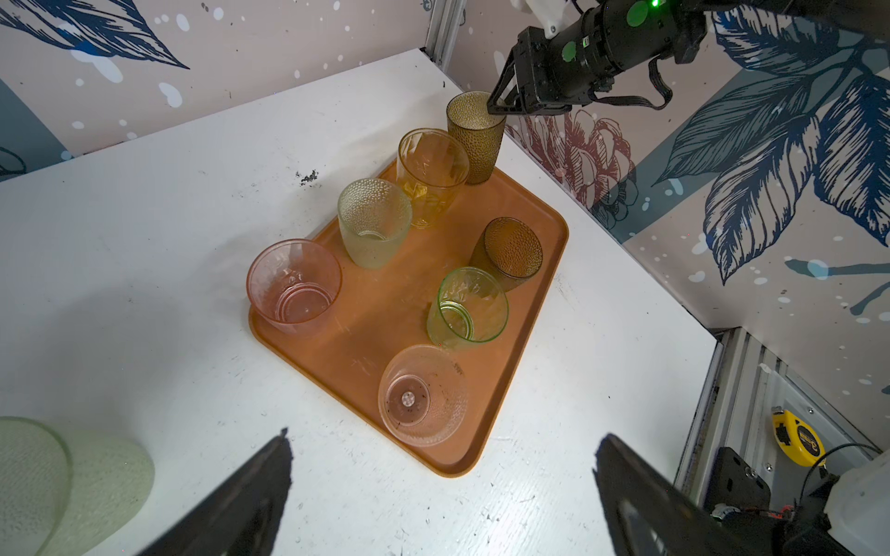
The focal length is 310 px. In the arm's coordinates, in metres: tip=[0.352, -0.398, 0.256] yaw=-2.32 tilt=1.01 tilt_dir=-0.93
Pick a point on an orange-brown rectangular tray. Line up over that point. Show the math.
Orange-brown rectangular tray: pixel (378, 323)
Going straight down, the gripper lands at: (368, 460)
Error right in the image ≈ -0.003 m
Error up in the image ≈ 0.124 m
Image right, in the arm's axes = (cos(yaw), sin(yaw)) = (cos(-2.32), sin(-2.32)) = (-0.681, -0.732)
Image up, in the arm's axes = (-sin(yaw), cos(yaw)) = (0.732, -0.681)
Move = error right * image right + error up * image up = -0.003 * (-0.681, -0.732) + 0.124 * (0.732, -0.681) = (0.093, -0.082) m
New position = tip + move = (0.352, -0.398) + (0.093, -0.082) = (0.445, -0.480) m
Distance to move = sqrt(0.093^2 + (-0.082)^2) = 0.124 m
Lined up to begin with (within 0.02 m)? 0.124 >= 0.02, so no
